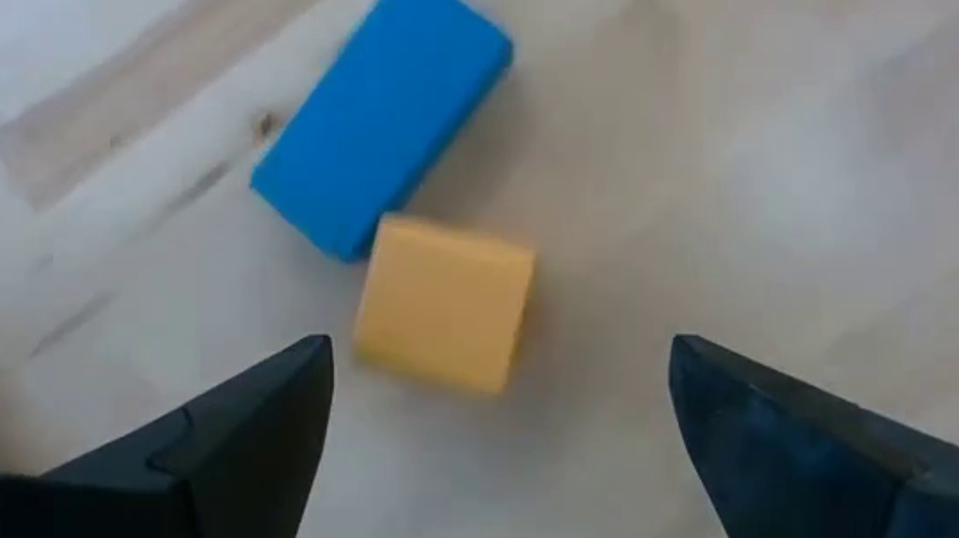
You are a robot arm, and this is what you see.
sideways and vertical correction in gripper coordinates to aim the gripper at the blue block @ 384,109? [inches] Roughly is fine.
The gripper should go 1 in to the left and 2 in up.
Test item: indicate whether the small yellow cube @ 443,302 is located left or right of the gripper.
From what I can see, left.
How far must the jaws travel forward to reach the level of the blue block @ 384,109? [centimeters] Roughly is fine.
Looks like 3 cm.
